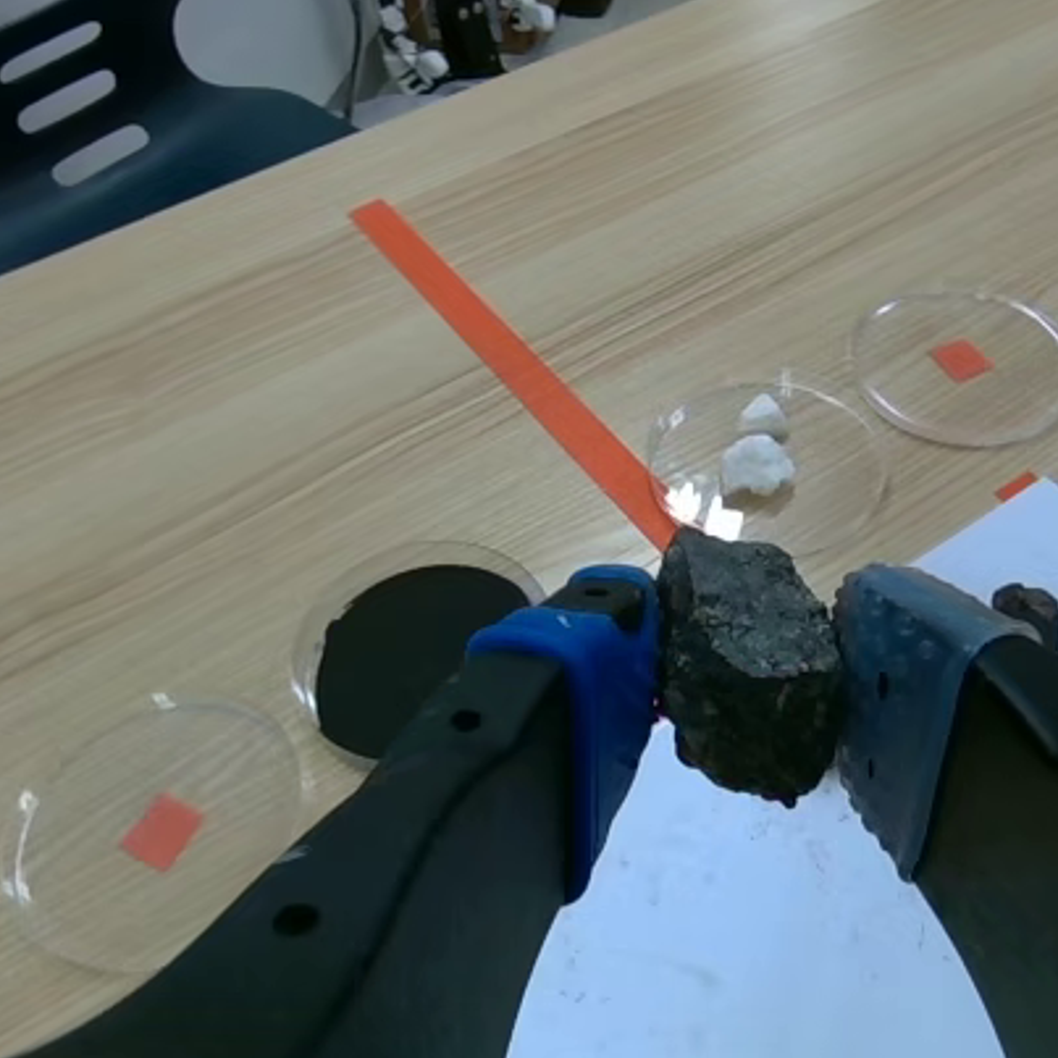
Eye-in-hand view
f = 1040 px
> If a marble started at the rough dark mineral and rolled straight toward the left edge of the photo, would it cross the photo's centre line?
Yes.
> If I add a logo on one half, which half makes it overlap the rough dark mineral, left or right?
Right.
